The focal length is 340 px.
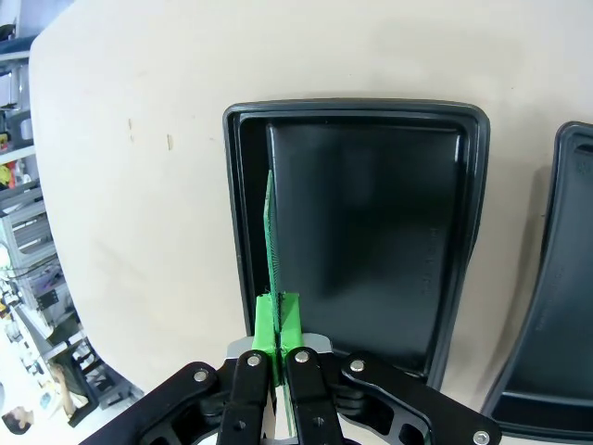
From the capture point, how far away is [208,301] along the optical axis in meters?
0.294

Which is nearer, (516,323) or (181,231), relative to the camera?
(516,323)

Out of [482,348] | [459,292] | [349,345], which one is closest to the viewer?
[459,292]

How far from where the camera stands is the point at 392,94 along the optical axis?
0.163 meters

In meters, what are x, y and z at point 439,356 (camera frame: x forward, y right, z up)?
(0.172, 0.081, -0.073)

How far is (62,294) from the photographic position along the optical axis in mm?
1744

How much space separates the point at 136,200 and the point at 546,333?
351mm

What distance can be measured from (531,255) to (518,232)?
16mm

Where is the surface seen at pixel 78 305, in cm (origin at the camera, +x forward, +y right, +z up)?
(50.8, -39.9, -13.9)

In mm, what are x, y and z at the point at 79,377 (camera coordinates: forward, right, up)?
(2025, -1689, -1149)

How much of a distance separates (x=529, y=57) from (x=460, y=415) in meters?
0.159

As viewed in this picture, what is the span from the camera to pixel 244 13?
0.185 metres

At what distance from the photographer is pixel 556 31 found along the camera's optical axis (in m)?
0.108

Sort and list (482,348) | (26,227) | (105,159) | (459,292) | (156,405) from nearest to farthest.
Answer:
(156,405) < (459,292) < (482,348) < (105,159) < (26,227)

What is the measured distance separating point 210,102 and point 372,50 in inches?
4.66

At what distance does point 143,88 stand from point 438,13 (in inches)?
9.20

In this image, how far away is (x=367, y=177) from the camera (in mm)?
183

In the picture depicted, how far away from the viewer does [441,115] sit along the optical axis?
13.2 cm

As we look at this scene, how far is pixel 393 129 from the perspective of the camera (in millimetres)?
167

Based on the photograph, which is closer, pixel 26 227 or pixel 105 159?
pixel 105 159

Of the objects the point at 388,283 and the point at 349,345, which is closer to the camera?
the point at 388,283

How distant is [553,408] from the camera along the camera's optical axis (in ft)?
0.520
